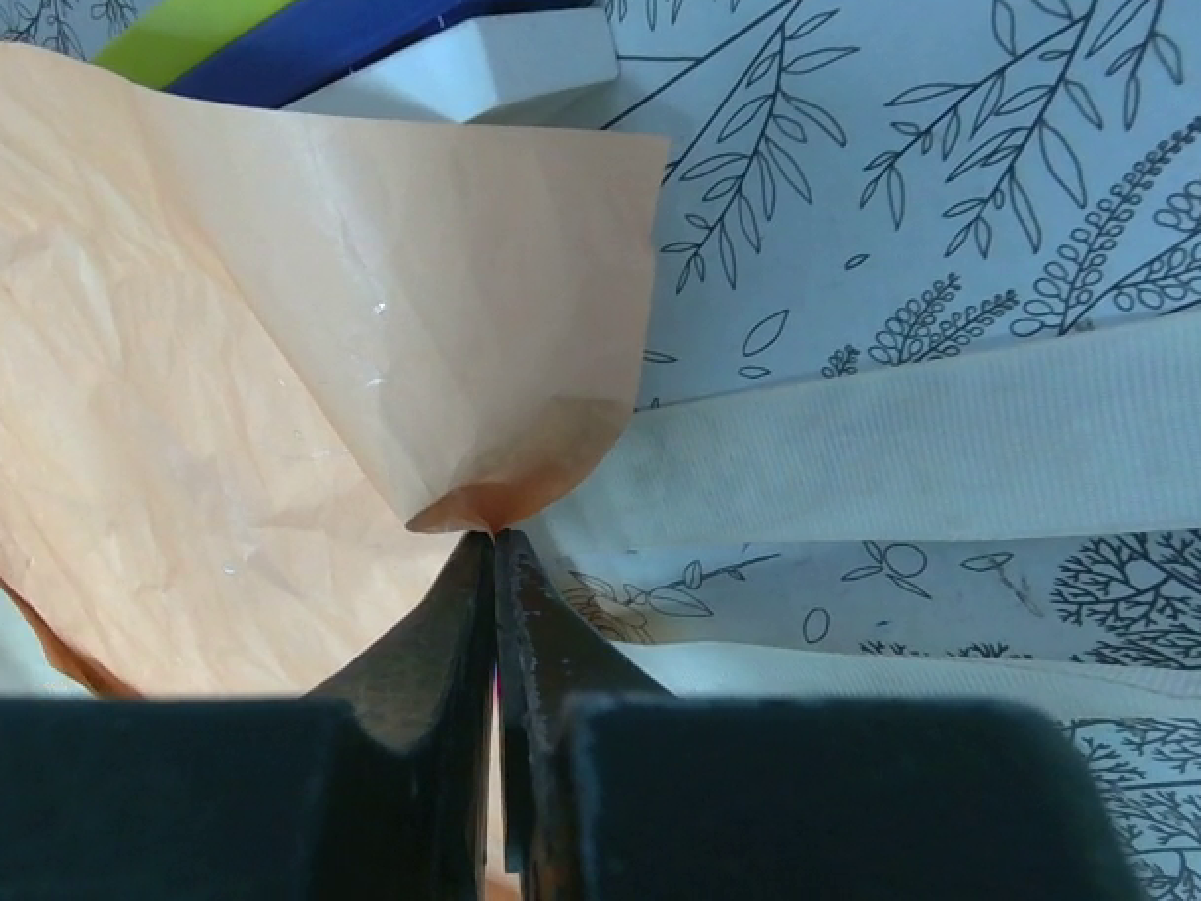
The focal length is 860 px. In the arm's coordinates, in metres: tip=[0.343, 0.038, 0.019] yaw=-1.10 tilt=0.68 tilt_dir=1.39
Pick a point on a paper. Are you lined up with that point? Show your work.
Paper: at (211, 351)
Going straight down, the gripper lands at: (541, 506)
Error right in the picture ≈ -0.062 m
Error up in the picture ≈ 0.025 m
Picture right, in the arm's axes = (cos(yaw), sin(yaw)) = (cos(-1.10), sin(-1.10)) = (0.454, -0.891)
Picture up, in the arm's axes = (-sin(yaw), cos(yaw)) = (0.891, 0.454)
Move = error right * picture right + error up * picture up = -0.062 * (0.454, -0.891) + 0.025 * (0.891, 0.454) = (-0.006, 0.067) m
Target = tip + move = (0.343, 0.038) + (-0.006, 0.067) = (0.337, 0.105) m
Length of the move = sqrt((-0.006)^2 + 0.067^2) = 0.067 m
Lined up (within 0.02 m)? 0.067 >= 0.02, so no
